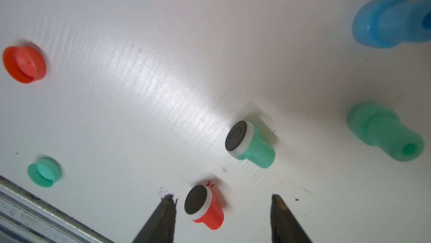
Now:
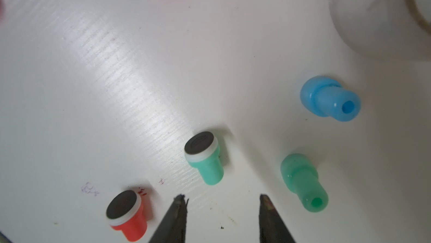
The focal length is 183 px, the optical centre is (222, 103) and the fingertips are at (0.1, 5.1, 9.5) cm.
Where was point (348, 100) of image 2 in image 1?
[430, 11]
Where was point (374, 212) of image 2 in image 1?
out of view
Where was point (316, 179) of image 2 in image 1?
[398, 123]
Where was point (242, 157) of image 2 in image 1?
[294, 129]
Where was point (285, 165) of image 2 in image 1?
[353, 118]
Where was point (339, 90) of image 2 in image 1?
[410, 4]
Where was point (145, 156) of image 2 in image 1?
[202, 150]
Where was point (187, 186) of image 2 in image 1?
[249, 169]
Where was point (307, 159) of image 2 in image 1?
[379, 105]
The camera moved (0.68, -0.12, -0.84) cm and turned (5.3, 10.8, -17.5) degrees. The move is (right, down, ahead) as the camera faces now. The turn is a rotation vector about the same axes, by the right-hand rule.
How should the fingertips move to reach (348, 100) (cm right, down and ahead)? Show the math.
In image 1: (430, 11)
Lens distortion: small
Corrected for the turn = (430, 11) rotated by (-5.3, -10.8, 17.5) degrees = (372, 93)
Disparity in x = 372 - 348 = 24 px
Pixels from centre = 372 - 222 = 150 px
Depth = (focal length * move right - pixels from centre * move ahead) / disparity = (183 * 0.68 - 150 * (-0.84)) / 24 = (124.44 - (-126)) / 24 = 250.44 / 24 = 10.4 cm
Right of the camera = (x - centre x) * depth / focal length = (348 - 222) * 10.4 / 183 = 7.2 cm
Down from the camera = (y - centre y) * depth / focal length = (100 - 103) * 10.4 / 183 = -0.2 cm
Offset = (right, down, depth) - fingertips = (7.2, -0.2, 10.4) - (0.1, 5.1, 9.5) = (7.1, -5.3, 0.9) cm
Would the fingertips close on that exact spot? no
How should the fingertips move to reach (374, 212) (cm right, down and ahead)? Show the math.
In image 1: out of view, so can't triangulate
Estimated depth ≈ 17.4 cm
Right of the camera ≈ 14.4 cm
Down from the camera ≈ 9.7 cm
Offset = (right, down, depth) - fingertips = (14.4, 9.7, 17.4) - (0.1, 5.1, 9.5) = (14.3, 4.6, 7.9) cm
Would the fingertips close on that exact spot? no
